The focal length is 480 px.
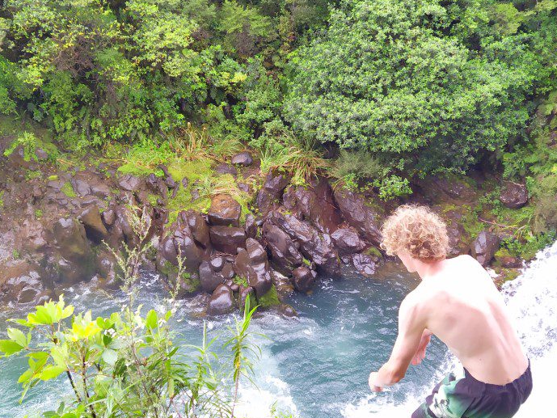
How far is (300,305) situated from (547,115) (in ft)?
20.5

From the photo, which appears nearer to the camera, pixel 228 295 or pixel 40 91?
pixel 228 295

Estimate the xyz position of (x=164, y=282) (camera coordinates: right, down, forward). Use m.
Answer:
(-2.09, 1.35, 8.78)

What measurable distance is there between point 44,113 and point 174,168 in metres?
2.92

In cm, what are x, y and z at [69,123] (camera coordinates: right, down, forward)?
(-420, -172, 953)

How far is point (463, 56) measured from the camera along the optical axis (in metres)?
8.51

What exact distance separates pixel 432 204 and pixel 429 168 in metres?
0.77

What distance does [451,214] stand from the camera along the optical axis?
963cm

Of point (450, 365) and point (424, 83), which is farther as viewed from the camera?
point (424, 83)

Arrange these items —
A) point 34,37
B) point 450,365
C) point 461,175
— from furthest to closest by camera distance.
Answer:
point 461,175
point 34,37
point 450,365

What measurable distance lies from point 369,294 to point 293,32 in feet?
18.4

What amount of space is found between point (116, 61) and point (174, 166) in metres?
2.22

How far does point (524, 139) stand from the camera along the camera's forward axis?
377 inches

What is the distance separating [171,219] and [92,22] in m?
3.85

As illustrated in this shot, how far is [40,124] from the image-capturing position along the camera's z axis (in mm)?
9631

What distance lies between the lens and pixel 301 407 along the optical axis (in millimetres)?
6473

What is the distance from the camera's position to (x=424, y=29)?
852 centimetres

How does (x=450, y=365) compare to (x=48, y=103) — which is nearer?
(x=450, y=365)

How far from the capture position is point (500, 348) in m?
2.18

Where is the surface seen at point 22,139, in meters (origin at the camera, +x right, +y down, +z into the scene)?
(-4.98, -1.35, 9.25)

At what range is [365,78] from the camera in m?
8.58

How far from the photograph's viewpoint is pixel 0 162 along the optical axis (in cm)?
913

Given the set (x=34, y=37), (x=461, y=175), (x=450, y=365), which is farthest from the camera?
(x=461, y=175)
